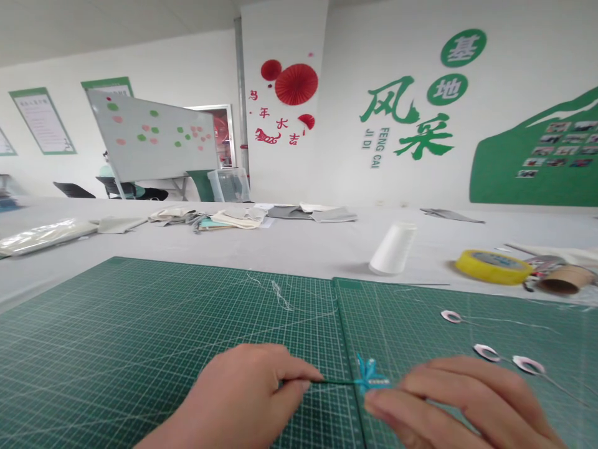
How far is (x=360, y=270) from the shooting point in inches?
20.96

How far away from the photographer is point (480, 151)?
2.950 m

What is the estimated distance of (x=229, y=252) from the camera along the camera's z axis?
0.548m

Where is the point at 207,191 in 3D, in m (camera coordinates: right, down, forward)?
(-1.238, -0.587, 2.414)

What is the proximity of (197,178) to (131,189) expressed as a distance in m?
1.396

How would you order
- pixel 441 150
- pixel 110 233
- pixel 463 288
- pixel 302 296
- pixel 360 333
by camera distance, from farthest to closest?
pixel 441 150 → pixel 110 233 → pixel 463 288 → pixel 302 296 → pixel 360 333

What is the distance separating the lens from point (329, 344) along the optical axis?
1.007 feet

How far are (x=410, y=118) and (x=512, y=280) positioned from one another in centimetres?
302.5

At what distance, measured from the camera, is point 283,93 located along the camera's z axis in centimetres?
212.8

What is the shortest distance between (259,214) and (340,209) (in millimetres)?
409

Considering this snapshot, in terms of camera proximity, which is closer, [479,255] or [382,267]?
[382,267]

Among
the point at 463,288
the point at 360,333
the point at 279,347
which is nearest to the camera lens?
the point at 279,347

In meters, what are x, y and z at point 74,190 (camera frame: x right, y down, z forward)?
(-2.523, -0.503, 1.727)

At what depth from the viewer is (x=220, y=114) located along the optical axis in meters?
2.633

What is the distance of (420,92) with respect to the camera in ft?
8.144

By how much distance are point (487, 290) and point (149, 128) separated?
2812 millimetres

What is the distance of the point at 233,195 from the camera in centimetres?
272.3

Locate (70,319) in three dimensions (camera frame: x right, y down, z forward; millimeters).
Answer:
(-423, 234, 284)

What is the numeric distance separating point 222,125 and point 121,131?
60.21 inches

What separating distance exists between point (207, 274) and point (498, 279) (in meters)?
0.679

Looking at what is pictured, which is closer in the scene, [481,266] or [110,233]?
[481,266]

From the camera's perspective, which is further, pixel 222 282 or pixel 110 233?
pixel 110 233

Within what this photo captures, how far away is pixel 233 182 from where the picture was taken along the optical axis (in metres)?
2.609
